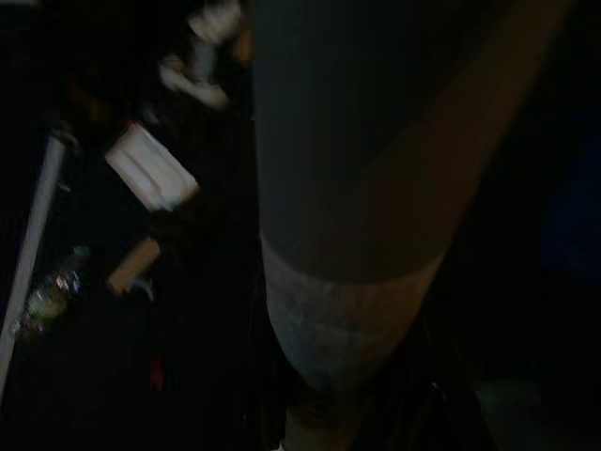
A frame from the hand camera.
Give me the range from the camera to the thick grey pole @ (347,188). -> It's roughly 41 millimeters from the lens.
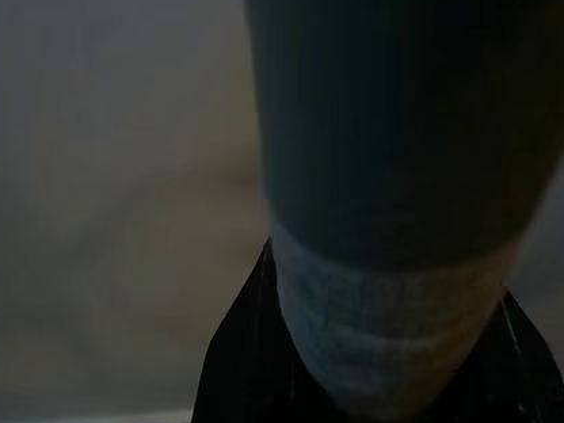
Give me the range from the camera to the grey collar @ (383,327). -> It's roughly 57 millimeters from the lens.
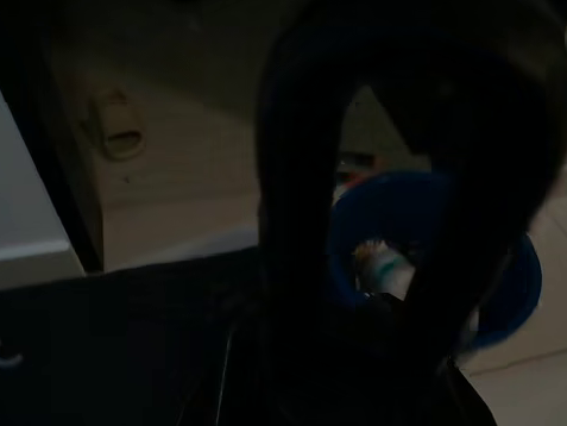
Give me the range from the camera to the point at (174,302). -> It's roughly 832 millimeters from the lens.
